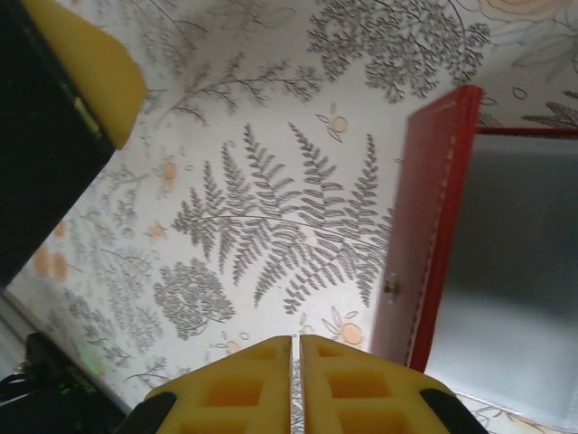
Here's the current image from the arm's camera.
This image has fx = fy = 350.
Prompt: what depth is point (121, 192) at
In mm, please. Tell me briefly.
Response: Approximately 268 mm.

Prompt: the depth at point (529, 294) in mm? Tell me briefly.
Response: It's about 119 mm away.

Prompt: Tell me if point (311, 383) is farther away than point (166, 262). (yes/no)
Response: No

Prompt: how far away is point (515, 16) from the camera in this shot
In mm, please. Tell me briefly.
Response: Approximately 126 mm.

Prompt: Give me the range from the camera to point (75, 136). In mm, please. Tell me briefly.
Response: I'd estimate 72 mm.

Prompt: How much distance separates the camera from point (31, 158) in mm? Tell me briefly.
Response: About 67 mm from the camera.

